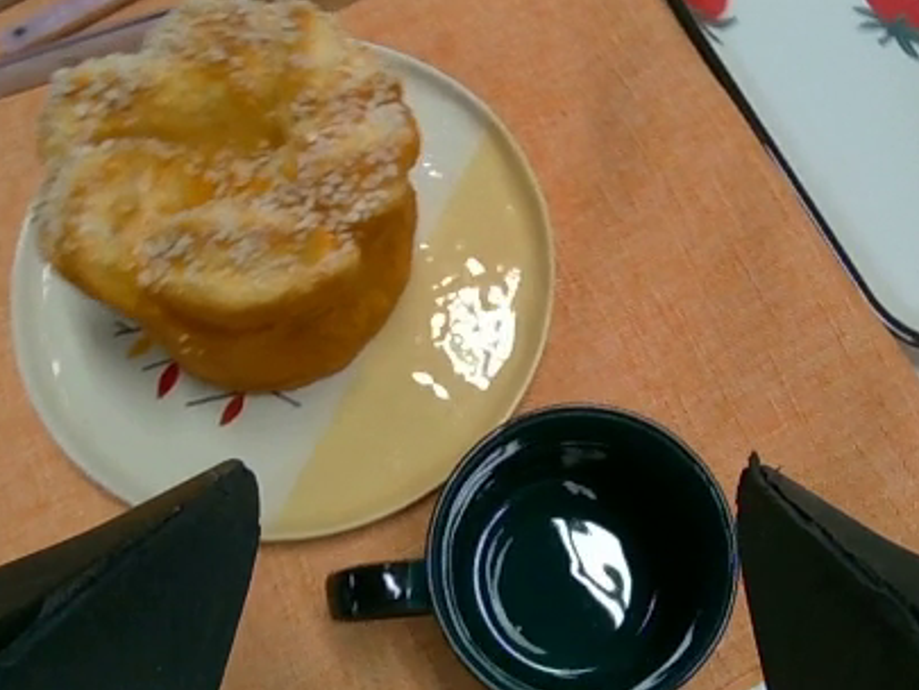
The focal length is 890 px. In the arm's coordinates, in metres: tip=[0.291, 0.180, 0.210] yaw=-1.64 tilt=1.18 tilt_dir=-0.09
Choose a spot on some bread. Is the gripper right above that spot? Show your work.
Bread: at (228, 200)
Spot straight below the gripper: (488, 575)
Gap right in the image ~ -0.082 m
Gap up in the image ~ 0.103 m
Image right, in the arm's axes = (cos(yaw), sin(yaw)) = (cos(-1.64), sin(-1.64)) = (-0.069, -0.998)
Image up, in the arm's axes = (-sin(yaw), cos(yaw)) = (0.998, -0.069)
Move = gap right * image right + gap up * image up = -0.082 * (-0.069, -0.998) + 0.103 * (0.998, -0.069) = (0.108, 0.075) m
Goal = tip + move = (0.291, 0.180) + (0.108, 0.075) = (0.399, 0.255) m
Distance to move = sqrt(0.108**2 + 0.075**2) = 0.131 m
Lined up (within 0.02 m)? 0.131 >= 0.02, so no
